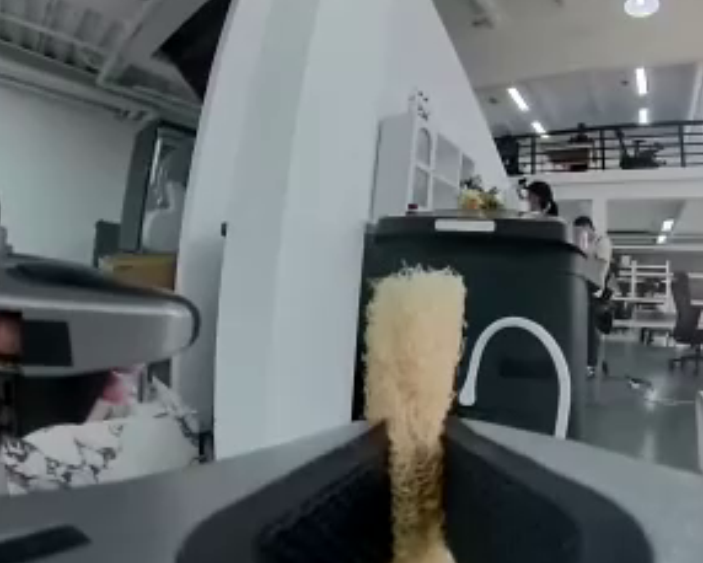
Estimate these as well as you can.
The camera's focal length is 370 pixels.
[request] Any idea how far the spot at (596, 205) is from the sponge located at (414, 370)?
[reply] Best guess: 6384 millimeters.
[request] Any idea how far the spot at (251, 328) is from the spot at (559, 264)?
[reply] Best guess: 661 millimeters.
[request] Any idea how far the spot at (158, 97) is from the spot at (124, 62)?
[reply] Best guess: 573 millimeters.
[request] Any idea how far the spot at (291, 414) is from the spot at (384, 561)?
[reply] Best guess: 688 millimeters.
